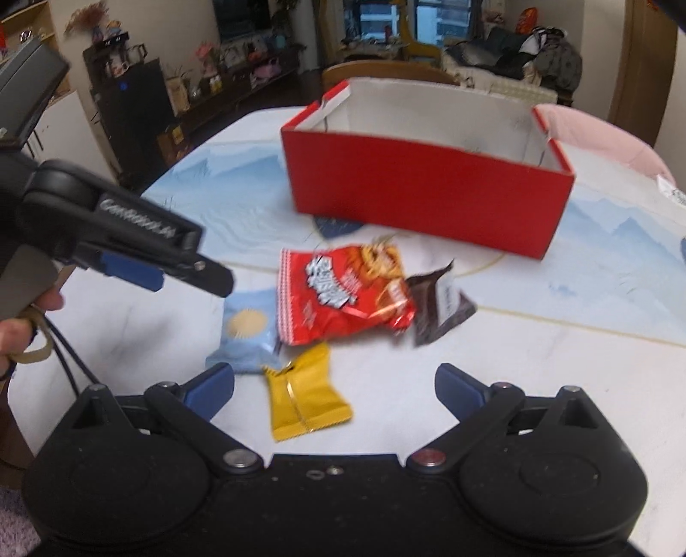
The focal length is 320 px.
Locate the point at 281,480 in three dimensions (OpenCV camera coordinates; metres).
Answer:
(-0.010, 0.035, 0.051)

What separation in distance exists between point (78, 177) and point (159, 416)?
3.70 inches

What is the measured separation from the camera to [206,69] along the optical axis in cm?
246.3

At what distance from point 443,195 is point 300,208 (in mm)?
161

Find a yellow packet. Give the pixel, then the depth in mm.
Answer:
(305, 392), 204 mm

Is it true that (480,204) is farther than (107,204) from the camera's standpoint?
Yes

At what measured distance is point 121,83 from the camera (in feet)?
4.641

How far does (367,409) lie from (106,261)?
21.0cm

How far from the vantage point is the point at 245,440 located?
203 mm

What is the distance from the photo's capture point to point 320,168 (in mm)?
299

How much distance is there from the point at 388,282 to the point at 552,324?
15.8 centimetres

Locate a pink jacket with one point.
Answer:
(600, 146)

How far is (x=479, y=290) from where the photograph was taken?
0.271 metres

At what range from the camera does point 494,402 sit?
3.03 inches

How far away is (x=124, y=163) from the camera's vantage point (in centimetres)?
188.4

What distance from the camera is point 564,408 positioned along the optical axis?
7.0 centimetres

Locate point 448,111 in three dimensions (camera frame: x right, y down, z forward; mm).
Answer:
(159, -258, 383)

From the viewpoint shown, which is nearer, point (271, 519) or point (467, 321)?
point (271, 519)

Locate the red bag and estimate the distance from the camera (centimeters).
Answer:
(339, 291), 24.7 centimeters

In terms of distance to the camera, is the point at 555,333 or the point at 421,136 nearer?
the point at 555,333
